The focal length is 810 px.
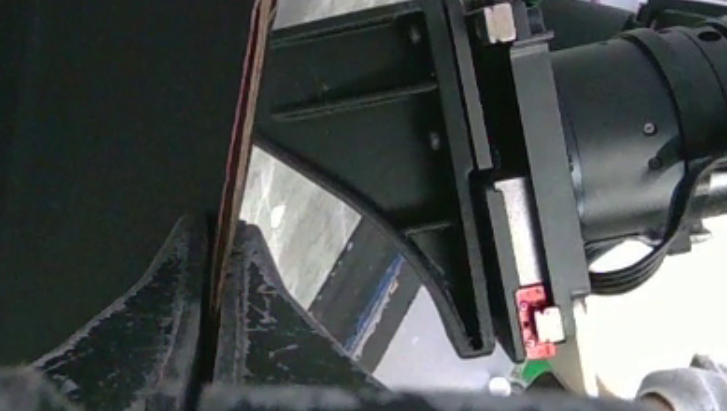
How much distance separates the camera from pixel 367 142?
0.754 ft

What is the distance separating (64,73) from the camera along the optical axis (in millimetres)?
171

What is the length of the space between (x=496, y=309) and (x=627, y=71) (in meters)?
0.074

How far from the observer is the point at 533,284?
221 mm

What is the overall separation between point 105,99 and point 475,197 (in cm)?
10.2

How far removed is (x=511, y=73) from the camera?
209mm

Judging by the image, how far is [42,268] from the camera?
17.2cm

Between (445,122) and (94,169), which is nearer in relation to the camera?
(94,169)

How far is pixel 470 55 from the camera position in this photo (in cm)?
21.6

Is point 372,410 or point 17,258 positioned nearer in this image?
point 372,410

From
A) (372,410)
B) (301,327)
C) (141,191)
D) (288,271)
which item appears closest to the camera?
(372,410)

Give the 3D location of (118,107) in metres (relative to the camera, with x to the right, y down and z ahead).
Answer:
(-0.053, -0.021, 0.168)

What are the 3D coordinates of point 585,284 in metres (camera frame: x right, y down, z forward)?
(0.056, 0.020, 0.219)

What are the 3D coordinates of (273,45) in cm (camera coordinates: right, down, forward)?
(-2.5, -4.5, 22.4)

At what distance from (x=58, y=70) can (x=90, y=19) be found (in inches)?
0.53

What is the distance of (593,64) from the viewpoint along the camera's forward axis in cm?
23.0

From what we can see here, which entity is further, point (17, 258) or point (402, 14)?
point (402, 14)

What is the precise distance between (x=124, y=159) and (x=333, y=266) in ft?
0.802

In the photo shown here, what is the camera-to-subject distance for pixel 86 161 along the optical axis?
0.555 feet

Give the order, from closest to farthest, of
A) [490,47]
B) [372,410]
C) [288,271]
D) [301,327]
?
[372,410], [301,327], [490,47], [288,271]

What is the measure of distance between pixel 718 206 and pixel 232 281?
168mm

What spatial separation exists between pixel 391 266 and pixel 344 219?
0.078 m

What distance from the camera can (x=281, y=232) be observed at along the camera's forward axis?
34.6 centimetres
